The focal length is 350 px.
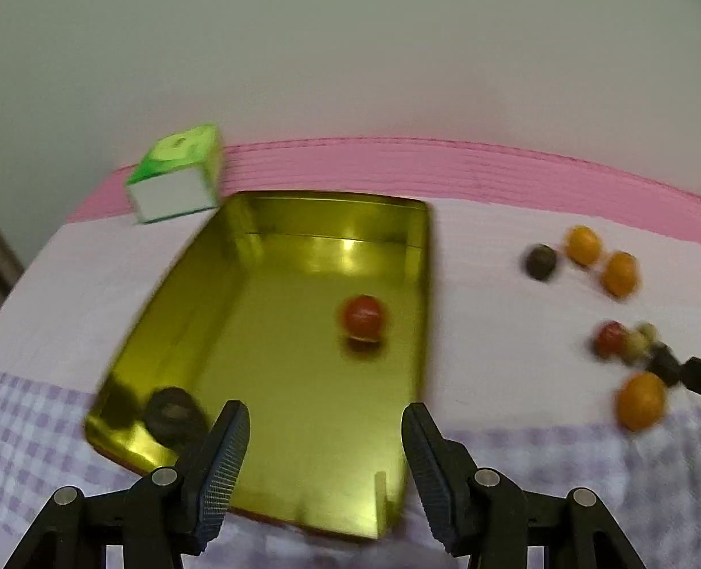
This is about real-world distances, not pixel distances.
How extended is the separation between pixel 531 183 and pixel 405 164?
16.1 cm

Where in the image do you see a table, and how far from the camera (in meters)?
(54, 251), 0.346 meters

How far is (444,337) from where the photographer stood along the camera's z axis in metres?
0.236

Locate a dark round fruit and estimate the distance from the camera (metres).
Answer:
(171, 422), 0.169 metres

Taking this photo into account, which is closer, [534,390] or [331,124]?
[534,390]

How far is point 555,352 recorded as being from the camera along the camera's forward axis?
22.2 cm

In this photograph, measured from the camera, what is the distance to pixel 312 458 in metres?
0.179

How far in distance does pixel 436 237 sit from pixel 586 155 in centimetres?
36.2

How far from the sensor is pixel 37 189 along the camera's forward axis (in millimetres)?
519

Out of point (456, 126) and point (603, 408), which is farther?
point (456, 126)

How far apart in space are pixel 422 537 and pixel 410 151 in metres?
0.425

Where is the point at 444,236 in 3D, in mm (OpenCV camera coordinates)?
(86, -44, 313)

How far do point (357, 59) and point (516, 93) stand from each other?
222 millimetres

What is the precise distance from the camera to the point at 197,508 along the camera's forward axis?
0.060m

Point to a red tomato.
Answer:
(363, 316)

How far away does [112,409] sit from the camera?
16.5 centimetres

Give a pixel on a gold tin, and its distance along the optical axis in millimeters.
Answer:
(265, 444), 184 millimeters

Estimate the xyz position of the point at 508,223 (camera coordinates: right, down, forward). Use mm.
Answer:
(161, -64, 329)

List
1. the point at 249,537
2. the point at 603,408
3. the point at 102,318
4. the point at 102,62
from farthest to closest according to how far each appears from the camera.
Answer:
the point at 102,62, the point at 102,318, the point at 603,408, the point at 249,537

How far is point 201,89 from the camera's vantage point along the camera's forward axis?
1.373ft

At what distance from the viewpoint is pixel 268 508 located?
0.157 metres
